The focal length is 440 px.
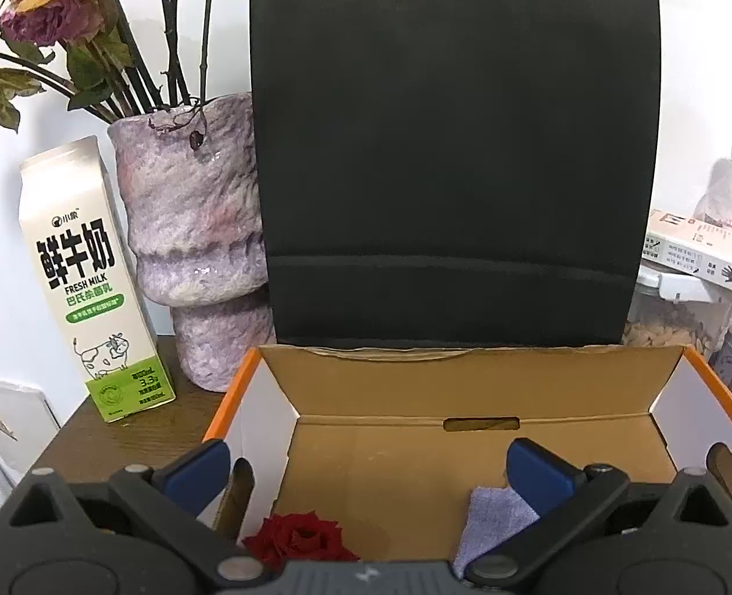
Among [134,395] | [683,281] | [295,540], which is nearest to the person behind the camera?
[295,540]

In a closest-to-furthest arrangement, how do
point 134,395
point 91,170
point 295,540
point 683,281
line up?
point 295,540
point 683,281
point 91,170
point 134,395

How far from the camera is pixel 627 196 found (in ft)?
0.746

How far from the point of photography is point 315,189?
269 millimetres

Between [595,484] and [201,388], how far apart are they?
354mm

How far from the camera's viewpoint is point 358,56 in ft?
0.749

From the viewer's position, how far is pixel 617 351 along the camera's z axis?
10.65 inches

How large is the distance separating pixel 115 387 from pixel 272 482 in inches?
6.70

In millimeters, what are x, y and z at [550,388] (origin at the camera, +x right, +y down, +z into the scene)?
(135, 64, 290)

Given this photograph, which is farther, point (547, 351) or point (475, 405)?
point (475, 405)

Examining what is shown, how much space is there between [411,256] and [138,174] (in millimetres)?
196

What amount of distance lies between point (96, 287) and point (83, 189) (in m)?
0.075

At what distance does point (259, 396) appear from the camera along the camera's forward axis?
0.275 meters

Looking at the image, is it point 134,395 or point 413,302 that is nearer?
point 413,302

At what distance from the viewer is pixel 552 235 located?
253 millimetres

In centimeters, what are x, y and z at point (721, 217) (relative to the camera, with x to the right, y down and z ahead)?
(32.9, -8.4, 29.9)

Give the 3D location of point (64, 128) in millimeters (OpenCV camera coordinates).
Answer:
(-344, -203, 384)

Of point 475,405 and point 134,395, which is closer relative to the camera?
point 475,405

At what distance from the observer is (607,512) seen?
7.0 cm

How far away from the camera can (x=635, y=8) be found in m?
0.171

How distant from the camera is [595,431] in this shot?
0.289m

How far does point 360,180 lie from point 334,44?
88 mm

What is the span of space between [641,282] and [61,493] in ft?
1.064
